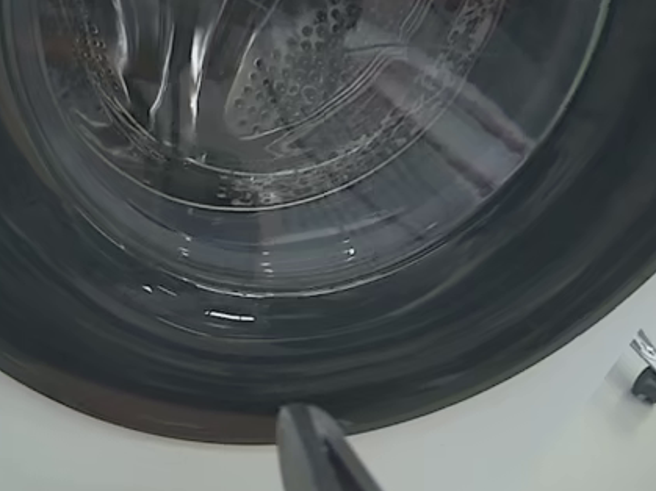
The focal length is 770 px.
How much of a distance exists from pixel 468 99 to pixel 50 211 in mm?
255

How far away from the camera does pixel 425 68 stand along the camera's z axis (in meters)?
0.497

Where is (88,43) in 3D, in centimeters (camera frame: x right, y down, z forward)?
(-12.8, -11.0, 41.8)

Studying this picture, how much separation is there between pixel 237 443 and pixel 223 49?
9.60 inches

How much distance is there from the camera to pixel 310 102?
0.493 metres

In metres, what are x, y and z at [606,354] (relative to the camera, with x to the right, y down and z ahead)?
(0.187, 0.078, 0.580)

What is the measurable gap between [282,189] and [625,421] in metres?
1.040

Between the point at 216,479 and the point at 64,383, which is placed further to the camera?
the point at 216,479

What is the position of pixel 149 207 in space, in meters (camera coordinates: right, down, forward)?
(-0.105, -0.024, 0.458)

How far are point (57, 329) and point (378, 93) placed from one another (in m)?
0.237

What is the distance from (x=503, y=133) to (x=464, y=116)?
2.5cm

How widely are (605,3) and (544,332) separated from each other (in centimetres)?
18.6

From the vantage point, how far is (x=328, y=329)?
49.6 cm

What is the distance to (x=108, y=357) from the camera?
441mm

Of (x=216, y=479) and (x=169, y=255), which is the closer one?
(x=169, y=255)

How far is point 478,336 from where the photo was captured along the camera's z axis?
20.39 inches

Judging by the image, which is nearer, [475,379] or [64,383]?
[64,383]

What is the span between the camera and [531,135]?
50.4 centimetres

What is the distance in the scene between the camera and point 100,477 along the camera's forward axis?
1.729 feet

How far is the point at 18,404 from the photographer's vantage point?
475mm

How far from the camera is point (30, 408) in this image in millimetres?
478
